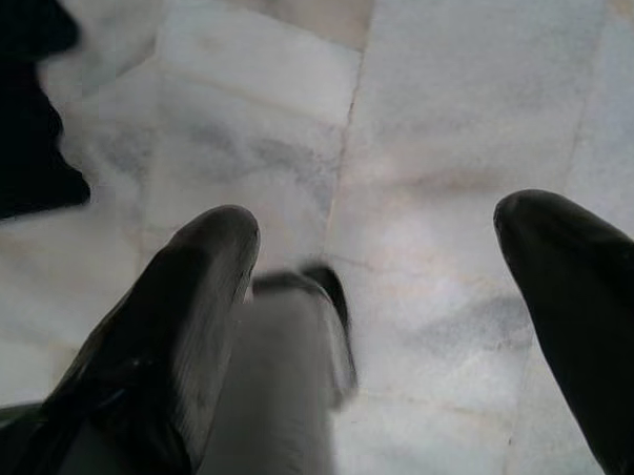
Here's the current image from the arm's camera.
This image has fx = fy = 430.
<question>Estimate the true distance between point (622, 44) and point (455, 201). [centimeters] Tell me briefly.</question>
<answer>About 33 centimeters, straight-line.</answer>
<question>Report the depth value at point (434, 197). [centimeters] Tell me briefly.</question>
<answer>I'd say 62 centimeters.</answer>
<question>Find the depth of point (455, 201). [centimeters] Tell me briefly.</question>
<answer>Somewhere near 62 centimeters.</answer>
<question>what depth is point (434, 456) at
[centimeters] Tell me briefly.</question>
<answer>Roughly 65 centimeters.</answer>
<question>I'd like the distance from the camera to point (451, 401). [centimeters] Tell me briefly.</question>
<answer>I'd estimate 64 centimeters.</answer>
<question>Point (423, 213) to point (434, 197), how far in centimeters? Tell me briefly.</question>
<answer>Straight line: 3 centimeters.</answer>
